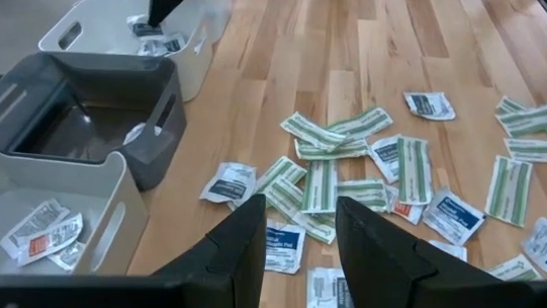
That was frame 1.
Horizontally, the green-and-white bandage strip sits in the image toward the right.
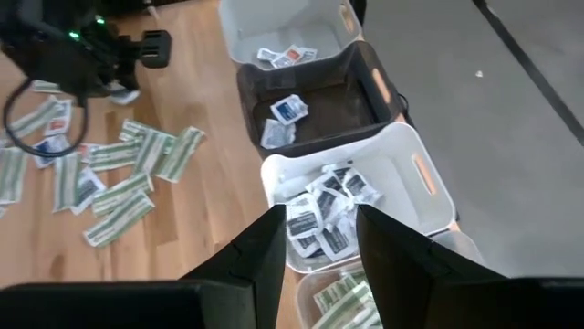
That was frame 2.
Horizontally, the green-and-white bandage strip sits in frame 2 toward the left.
